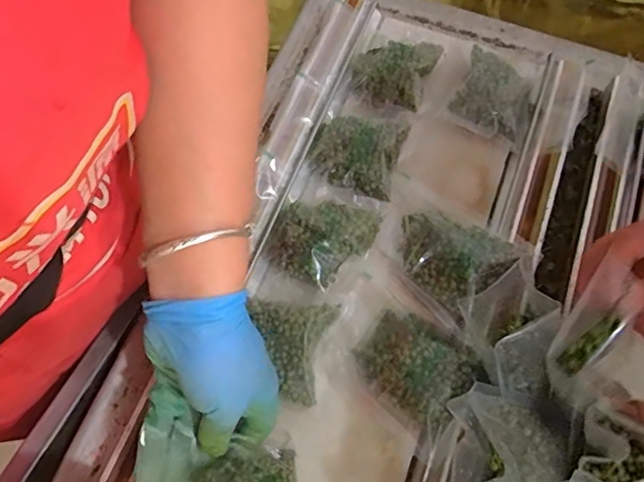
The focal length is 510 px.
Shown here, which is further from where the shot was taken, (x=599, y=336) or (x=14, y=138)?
(x=599, y=336)

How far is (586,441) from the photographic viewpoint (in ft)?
1.08

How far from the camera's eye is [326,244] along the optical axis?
1.336ft

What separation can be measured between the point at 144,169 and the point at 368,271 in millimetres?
211

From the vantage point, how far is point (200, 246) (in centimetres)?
28.6

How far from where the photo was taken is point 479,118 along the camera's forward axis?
0.47 metres

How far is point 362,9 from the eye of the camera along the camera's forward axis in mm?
524

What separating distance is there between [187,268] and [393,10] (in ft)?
1.36

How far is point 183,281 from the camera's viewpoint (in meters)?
0.29

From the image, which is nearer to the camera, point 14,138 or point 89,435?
point 14,138

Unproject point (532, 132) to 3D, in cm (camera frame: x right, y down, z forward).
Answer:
(19.8, -10.2, 47.9)

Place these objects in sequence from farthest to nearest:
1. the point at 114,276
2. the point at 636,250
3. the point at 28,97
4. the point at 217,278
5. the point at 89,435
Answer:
the point at 89,435
the point at 114,276
the point at 636,250
the point at 217,278
the point at 28,97

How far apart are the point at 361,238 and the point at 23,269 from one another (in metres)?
0.25

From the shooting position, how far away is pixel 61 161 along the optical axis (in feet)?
0.64

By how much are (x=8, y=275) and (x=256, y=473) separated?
0.680ft

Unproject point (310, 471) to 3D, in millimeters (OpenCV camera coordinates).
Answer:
(-9, 171, 378)

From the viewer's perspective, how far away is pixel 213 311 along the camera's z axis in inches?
11.32

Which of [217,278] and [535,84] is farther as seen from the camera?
[535,84]

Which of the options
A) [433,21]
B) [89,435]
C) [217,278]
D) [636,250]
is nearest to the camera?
[217,278]

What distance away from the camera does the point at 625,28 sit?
77.5cm

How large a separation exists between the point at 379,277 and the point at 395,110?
0.525ft

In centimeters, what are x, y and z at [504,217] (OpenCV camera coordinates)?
(16.4, -2.1, 45.8)

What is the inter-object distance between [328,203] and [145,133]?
0.614 ft
